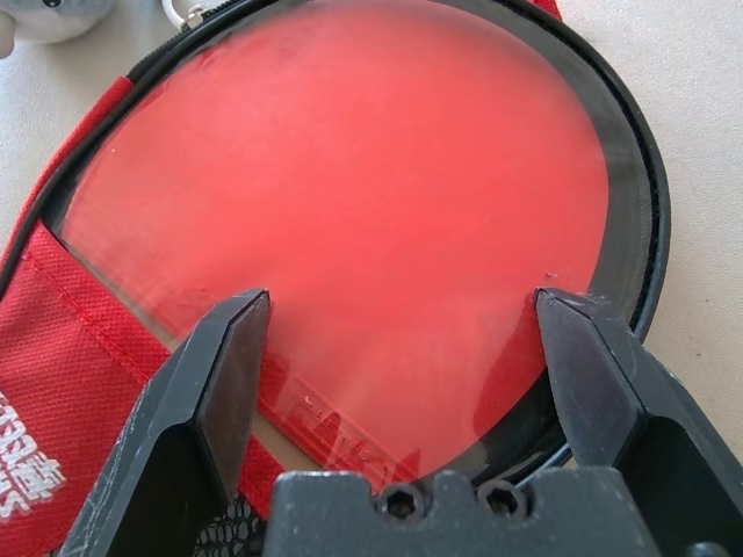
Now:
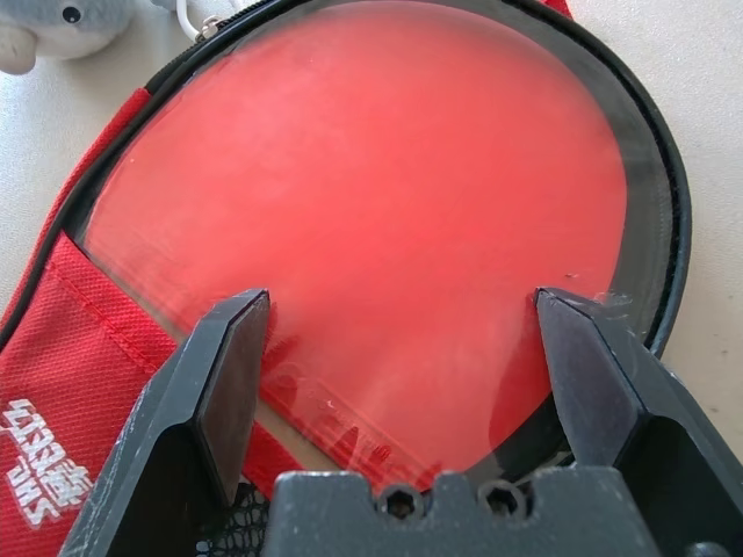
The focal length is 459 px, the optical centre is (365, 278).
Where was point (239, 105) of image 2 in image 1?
[222, 95]
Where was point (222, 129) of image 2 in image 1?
[204, 119]
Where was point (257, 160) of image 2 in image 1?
[239, 152]
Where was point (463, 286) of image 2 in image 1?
[443, 284]
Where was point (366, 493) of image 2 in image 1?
on the gripper
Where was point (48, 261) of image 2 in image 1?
[24, 251]
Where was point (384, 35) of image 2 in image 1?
[372, 28]
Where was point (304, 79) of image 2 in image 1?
[289, 71]
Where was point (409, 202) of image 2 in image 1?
[391, 198]
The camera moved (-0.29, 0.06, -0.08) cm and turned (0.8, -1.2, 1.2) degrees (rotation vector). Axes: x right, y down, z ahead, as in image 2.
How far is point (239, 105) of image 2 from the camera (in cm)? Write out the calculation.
Same point in image 1: (222, 95)
Lens distortion: small
Corrected for the turn = (222, 95) rotated by (-0.8, 1.2, -1.2) degrees = (230, 106)
Disparity in x = 230 − 239 = -9 px, too small to triangulate
Depth by eye ≈ 14.8 cm
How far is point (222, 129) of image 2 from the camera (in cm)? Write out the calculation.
Same point in image 1: (204, 119)
Lens distortion: small
Corrected for the turn = (204, 119) rotated by (-0.8, 1.2, -1.2) degrees = (212, 131)
Disparity in x = 212 − 222 = -10 px
Pixels from centre = 212 − 365 = -153 px
Depth = (focal length × move right − pixels from centre × move ahead) / disparity = (459 × (-0.29) − (-153) × (-0.08)) / (-10) = (-133.11 − 12.24) / (-10) = -145.35 / (-10) = 14.5 cm
